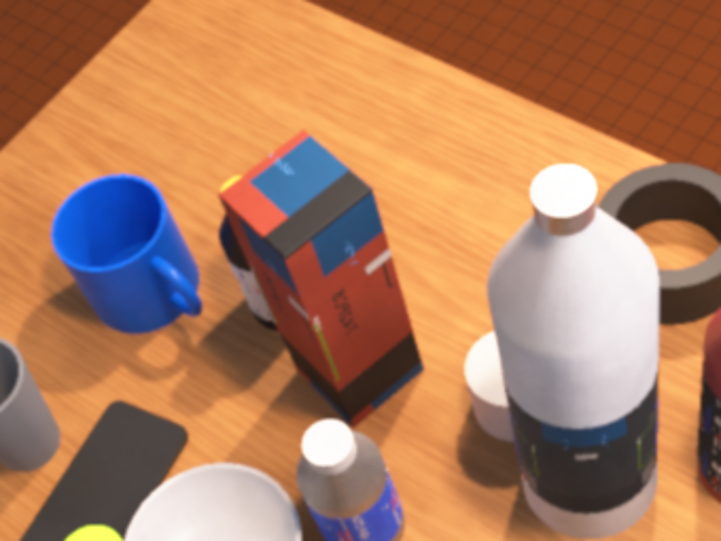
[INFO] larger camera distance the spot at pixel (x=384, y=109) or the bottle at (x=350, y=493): the spot at pixel (x=384, y=109)
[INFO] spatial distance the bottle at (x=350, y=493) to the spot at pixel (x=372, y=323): 120mm
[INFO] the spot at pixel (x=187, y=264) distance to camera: 1011mm
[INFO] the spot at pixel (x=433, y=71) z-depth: 1113mm
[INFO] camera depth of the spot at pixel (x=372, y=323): 872mm
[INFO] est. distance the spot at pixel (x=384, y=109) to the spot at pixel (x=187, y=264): 213mm
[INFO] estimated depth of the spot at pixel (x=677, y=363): 921mm
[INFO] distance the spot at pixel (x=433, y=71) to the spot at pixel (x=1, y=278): 386mm
